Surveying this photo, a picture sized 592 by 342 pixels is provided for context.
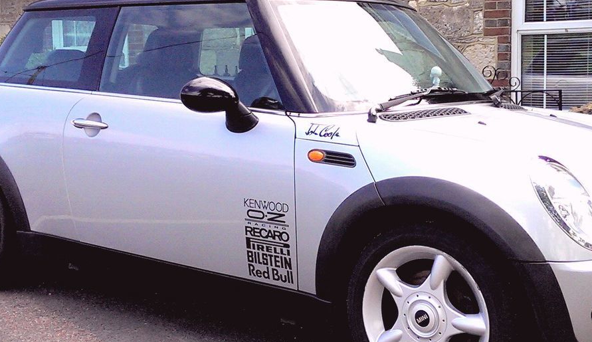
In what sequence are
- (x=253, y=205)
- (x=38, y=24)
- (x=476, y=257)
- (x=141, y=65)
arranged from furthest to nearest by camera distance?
1. (x=38, y=24)
2. (x=141, y=65)
3. (x=253, y=205)
4. (x=476, y=257)

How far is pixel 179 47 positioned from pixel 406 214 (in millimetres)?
1520

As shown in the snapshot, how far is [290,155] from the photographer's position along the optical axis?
130 inches

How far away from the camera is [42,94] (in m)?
4.40

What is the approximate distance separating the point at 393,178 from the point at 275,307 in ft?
2.86

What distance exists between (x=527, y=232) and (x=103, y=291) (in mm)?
2960

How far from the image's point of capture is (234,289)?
357 cm

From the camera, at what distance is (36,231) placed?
4422mm

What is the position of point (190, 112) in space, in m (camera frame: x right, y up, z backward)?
(-0.49, 0.27, -3.68)

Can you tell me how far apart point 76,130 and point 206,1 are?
957 millimetres

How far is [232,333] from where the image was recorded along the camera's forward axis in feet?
13.1

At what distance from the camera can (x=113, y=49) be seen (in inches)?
164

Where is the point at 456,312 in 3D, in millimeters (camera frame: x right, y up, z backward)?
(601, -529, -2912)

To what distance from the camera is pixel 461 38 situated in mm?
8648

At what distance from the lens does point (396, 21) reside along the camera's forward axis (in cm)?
401

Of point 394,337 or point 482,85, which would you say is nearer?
point 394,337

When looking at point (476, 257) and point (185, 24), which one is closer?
point (476, 257)

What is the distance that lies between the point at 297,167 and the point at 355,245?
1.31 feet

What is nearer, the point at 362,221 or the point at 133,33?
the point at 362,221

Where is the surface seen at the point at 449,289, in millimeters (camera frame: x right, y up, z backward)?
(598, -461, -3039)

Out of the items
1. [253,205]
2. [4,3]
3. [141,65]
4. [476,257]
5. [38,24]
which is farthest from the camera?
[4,3]

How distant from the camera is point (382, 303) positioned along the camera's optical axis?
3208 mm

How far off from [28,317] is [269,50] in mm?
2066
